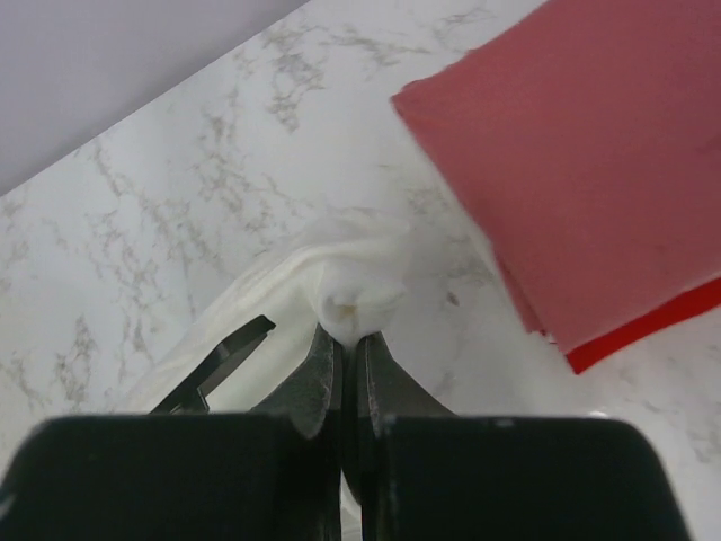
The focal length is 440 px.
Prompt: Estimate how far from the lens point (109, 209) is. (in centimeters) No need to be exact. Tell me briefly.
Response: Around 50 cm.

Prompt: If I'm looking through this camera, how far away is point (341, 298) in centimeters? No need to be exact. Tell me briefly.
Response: Around 12 cm.

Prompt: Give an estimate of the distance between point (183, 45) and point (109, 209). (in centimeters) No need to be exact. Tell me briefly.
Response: roughly 20 cm

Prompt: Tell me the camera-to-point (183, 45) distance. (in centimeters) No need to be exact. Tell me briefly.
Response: It's about 47 cm away.

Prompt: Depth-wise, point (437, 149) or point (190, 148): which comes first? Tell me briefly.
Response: Point (437, 149) is closest.

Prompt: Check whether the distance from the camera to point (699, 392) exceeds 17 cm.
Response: Yes

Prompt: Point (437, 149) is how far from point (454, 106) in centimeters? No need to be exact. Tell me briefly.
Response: approx 3 cm

